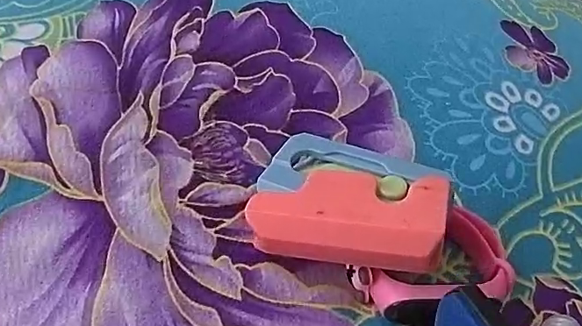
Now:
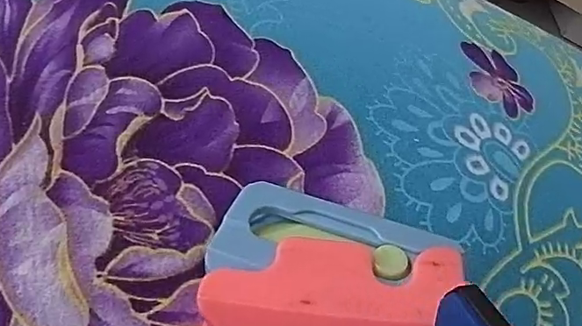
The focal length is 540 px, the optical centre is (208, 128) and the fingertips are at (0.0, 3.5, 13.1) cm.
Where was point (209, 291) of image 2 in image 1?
[253, 206]
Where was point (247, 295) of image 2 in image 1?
[279, 209]
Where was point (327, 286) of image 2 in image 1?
[339, 202]
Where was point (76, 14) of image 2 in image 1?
[170, 17]
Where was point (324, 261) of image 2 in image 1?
[340, 185]
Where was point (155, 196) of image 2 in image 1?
[227, 148]
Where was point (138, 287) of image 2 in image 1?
[209, 210]
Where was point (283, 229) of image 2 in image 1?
[317, 166]
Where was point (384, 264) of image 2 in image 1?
[386, 188]
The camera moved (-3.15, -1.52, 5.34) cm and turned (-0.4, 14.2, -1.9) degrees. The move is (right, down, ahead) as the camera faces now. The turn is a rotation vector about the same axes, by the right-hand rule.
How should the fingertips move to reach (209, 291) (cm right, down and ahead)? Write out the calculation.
In image 1: (253, 206)
Lens distortion: small
Without the rotation = (253, 206) rotated by (0.4, -14.2, 1.9) degrees = (116, 202)
Parallax in x = 116 - 209 = -93 px
Pixels from centre = 116 - 208 = -92 px
Depth = (focal length * move right - pixels from centre * move ahead) / parallax = (540 * (-3.15) - (-92) * 5.34) / (-93) = (-1701 - (-491.28)) / (-93) = -1209.72 / (-93) = 13.0 cm
Right of the camera ~ 0.0 cm
Down from the camera ~ 4.1 cm
From the fingertips = (right, down, depth) - fingertips = (0.0, 4.1, 13.0) - (0.0, 3.5, 13.1) = (0.0, 0.6, -0.1) cm
Between the fingers? yes
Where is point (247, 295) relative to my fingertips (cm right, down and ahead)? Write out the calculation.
In image 1: (279, 209)
Lens distortion: small
Without the rotation = (279, 209) rotated by (0.4, -14.2, 1.9) degrees = (142, 205)
Parallax in x = 142 - 247 = -105 px
Pixels from centre = 142 - 208 = -66 px
Depth = (focal length * move right - pixels from centre * move ahead) / parallax = (540 * (-3.15) - (-66) * 5.34) / (-105) = (-1701 - (-352.44)) / (-105) = -1348.56 / (-105) = 12.8 cm
Right of the camera ~ 0.9 cm
Down from the camera ~ 4.2 cm
From the fingertips = (right, down, depth) - fingertips = (0.9, 4.2, 12.8) - (0.0, 3.5, 13.1) = (0.9, 0.7, -0.3) cm
Between the fingers? yes
